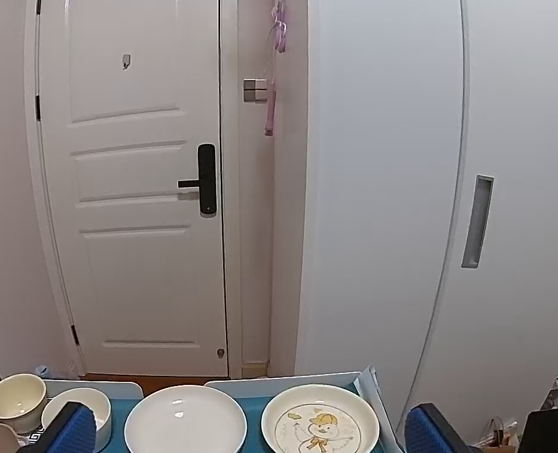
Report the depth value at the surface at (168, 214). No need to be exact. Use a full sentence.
The surface at (168, 214) has a depth from the camera of 50 inches.

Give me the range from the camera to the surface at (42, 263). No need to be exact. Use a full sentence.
From the lens, the surface at (42, 263) is about 49 inches away.

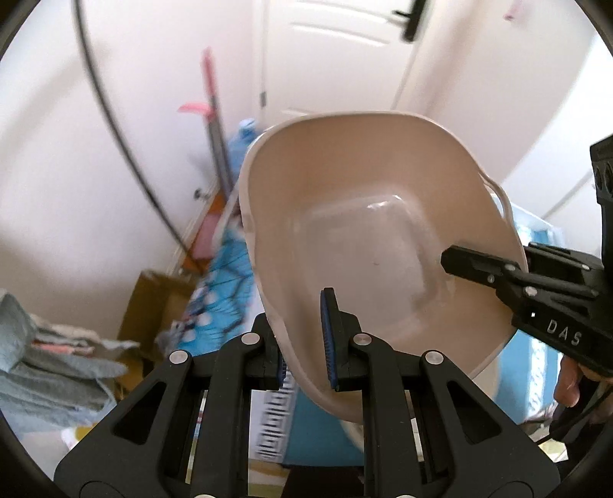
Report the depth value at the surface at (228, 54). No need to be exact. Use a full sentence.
The surface at (228, 54) has a depth from the camera of 27 inches.

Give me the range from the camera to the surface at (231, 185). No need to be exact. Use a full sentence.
From the lens, the surface at (231, 185) is about 26 inches away.

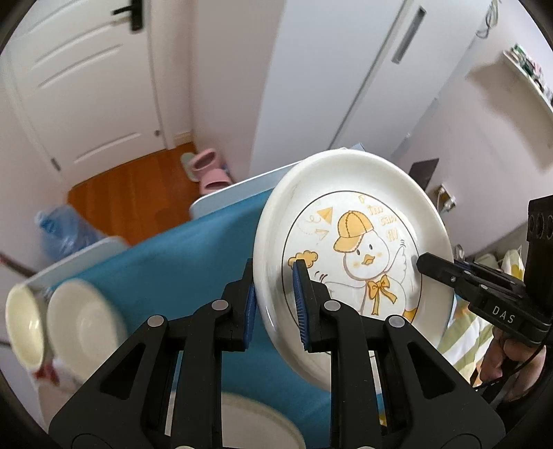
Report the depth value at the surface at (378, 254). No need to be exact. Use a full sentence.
The surface at (378, 254) has a depth from the camera of 5 inches.

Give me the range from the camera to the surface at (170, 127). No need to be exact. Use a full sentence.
From the lens, the surface at (170, 127) is about 40 inches away.

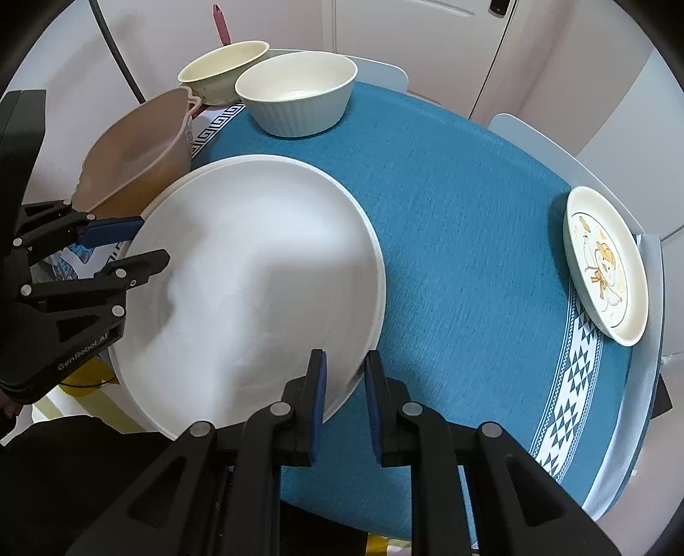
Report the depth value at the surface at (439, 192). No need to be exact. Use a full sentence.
The surface at (439, 192) has a depth from the camera of 8 inches.

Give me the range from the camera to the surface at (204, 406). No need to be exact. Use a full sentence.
From the lens, the surface at (204, 406) is about 5 inches away.

